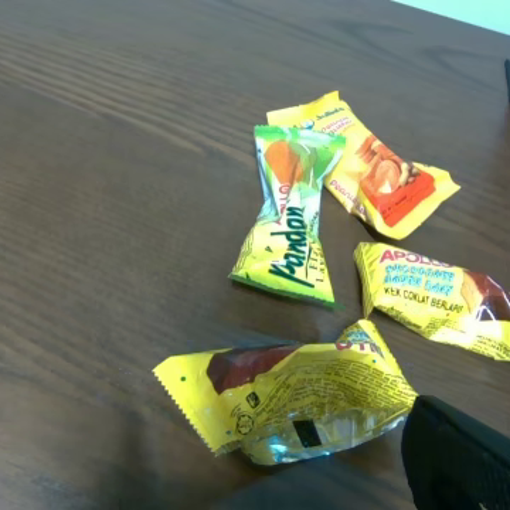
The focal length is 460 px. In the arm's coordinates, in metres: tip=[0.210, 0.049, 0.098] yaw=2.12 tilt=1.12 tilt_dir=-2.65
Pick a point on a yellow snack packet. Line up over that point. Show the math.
Yellow snack packet: pixel (289, 403)
Where the gripper would land: (149, 509)
Error right in the picture ~ 0.051 m
Error up in the picture ~ 0.034 m
Picture right, in the arm's axes = (cos(yaw), sin(yaw)) = (cos(2.12), sin(2.12)) = (-0.522, 0.853)
Picture up, in the arm's axes = (-sin(yaw), cos(yaw)) = (-0.853, -0.522)
Move = error right * picture right + error up * picture up = 0.051 * (-0.522, 0.853) + 0.034 * (-0.853, -0.522) = (-0.056, 0.026) m
Goal = tip + move = (0.210, 0.049) + (-0.056, 0.026) = (0.154, 0.075) m
Distance to move = sqrt((-0.056)**2 + 0.026**2) = 0.062 m
Lined up already (within 0.02 m)? 0.062 >= 0.02, so no
